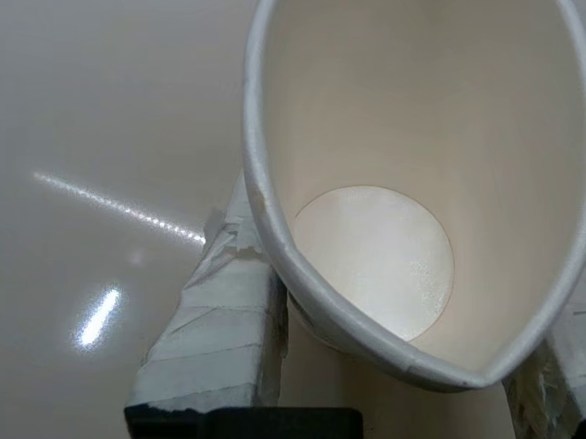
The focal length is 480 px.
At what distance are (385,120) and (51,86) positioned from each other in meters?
0.143

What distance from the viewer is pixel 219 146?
0.186m

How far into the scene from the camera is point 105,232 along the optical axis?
6.88 inches

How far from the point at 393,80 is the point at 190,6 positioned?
13.0 cm

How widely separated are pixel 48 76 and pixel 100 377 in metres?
0.127

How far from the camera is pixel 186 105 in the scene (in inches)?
7.69

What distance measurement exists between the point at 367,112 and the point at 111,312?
103mm

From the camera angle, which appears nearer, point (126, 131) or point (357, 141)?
point (357, 141)

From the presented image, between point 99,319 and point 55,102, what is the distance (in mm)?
94

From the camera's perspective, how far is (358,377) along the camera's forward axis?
14.8 cm

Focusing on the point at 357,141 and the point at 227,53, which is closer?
the point at 357,141

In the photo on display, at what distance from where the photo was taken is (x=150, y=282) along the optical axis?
0.543ft

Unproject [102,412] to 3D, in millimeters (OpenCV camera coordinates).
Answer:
(-56, 57, 150)

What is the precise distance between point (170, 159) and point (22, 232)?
56mm

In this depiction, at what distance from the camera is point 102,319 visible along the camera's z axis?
16.2 cm

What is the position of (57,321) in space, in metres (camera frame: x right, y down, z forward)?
(-0.075, 0.032, 0.163)

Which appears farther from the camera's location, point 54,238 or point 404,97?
point 54,238

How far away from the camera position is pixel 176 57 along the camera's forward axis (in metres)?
0.207

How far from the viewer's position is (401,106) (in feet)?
0.444

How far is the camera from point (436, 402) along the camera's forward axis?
5.63 inches

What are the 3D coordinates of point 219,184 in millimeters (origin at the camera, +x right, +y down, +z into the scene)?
(-26, -13, 179)
